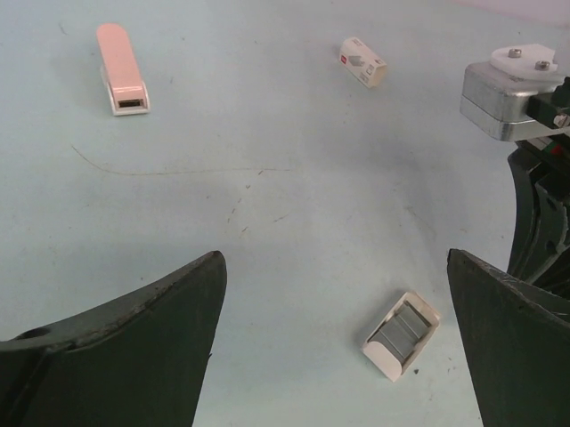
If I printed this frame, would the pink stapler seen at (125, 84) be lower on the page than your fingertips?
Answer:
no
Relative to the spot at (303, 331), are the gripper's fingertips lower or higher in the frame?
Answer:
higher
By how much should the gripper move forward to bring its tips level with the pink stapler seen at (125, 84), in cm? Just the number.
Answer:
18
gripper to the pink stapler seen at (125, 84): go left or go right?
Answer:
left
